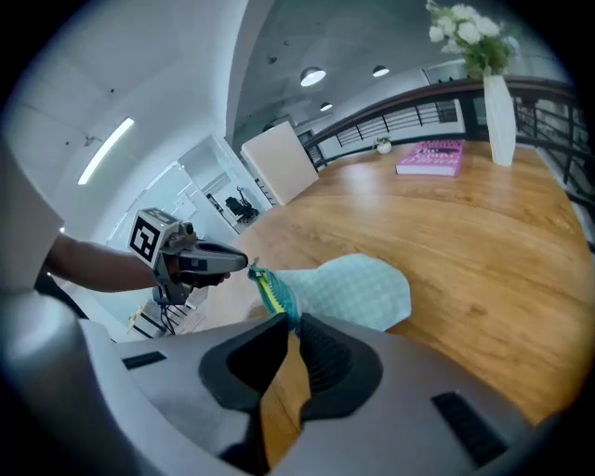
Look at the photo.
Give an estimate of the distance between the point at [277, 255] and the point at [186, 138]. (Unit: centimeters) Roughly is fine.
Best guess: 345 cm.

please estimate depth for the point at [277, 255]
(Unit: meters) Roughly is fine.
Its depth is about 0.35 m.

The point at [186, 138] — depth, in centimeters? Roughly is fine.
Depth: 199 cm.

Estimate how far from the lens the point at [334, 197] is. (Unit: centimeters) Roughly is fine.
I'd say 42 cm.

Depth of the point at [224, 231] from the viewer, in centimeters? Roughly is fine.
Depth: 290 cm.

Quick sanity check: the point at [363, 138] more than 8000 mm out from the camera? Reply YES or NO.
NO

